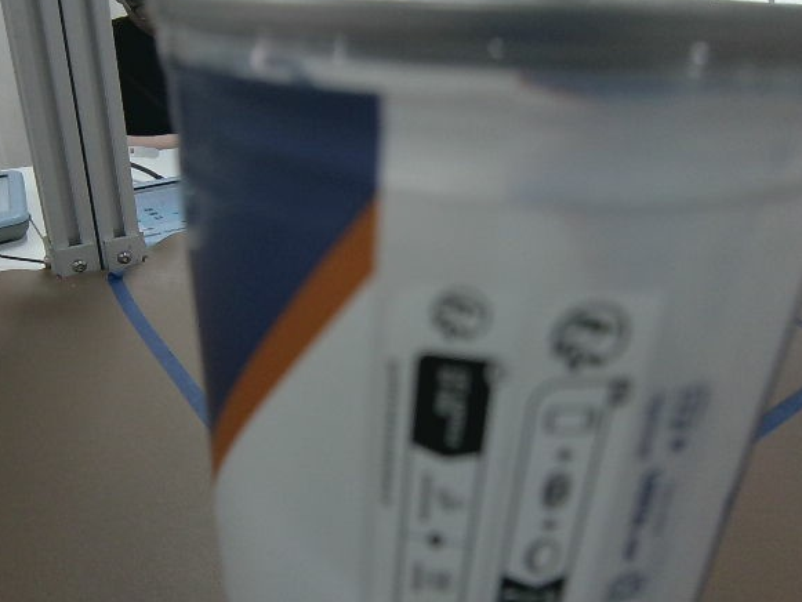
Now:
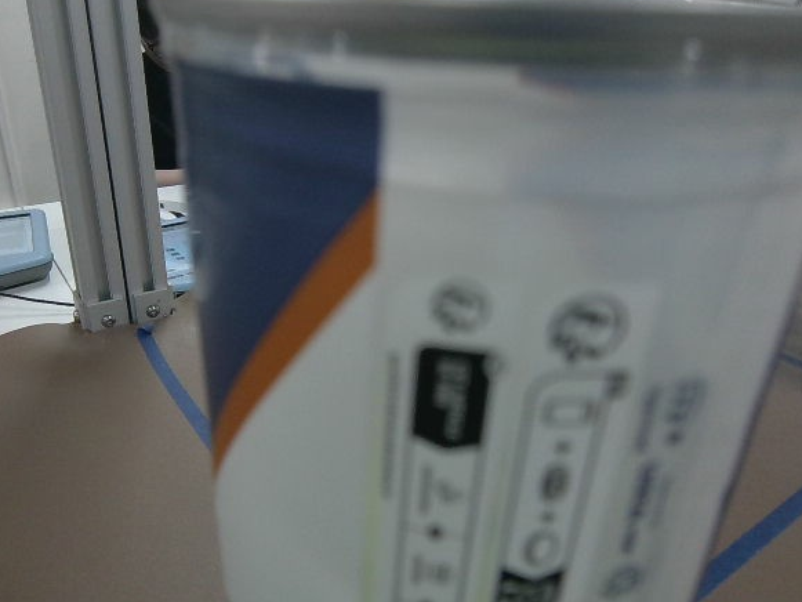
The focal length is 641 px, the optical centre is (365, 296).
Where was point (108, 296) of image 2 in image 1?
[78, 241]
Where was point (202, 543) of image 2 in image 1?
[164, 470]
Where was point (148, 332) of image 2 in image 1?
[119, 276]
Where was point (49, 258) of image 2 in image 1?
[25, 218]
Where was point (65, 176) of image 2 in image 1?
[31, 116]
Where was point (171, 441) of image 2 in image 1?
[138, 378]
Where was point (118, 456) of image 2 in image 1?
[84, 391]
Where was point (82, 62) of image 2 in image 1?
out of view
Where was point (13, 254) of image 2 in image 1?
out of view
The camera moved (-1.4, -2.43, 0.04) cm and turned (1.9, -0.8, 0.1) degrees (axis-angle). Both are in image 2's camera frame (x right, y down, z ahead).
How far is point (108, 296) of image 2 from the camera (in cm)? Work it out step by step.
In image 1: (78, 241)
Lens distortion: small
Without the rotation = (78, 241) rotated by (-1.9, 0.8, -0.1) degrees = (89, 263)
Disparity in y = 263 − 296 = -33 px
Pixels from centre = 263 − 296 = -33 px
Depth = (focal length × move down − pixels from centre × move ahead) / disparity = (641 × (-2.43) − (-33) × 0.04) / (-33) = (-1557.63 − (-1.32)) / (-33) = -1556.31 / (-33) = 47.2 cm
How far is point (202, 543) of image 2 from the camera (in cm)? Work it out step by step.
In image 1: (164, 470)
Lens distortion: small
Without the rotation = (164, 470) rotated by (-1.9, 0.8, -0.1) degrees = (172, 493)
Disparity in y = 493 − 543 = -50 px
Pixels from centre = 493 − 296 = 197 px
Depth = (focal length × move down − pixels from centre × move ahead) / disparity = (641 × (-2.43) − 197 × 0.04) / (-50) = (-1557.63 − 7.88) / (-50) = -1565.51 / (-50) = 31.3 cm
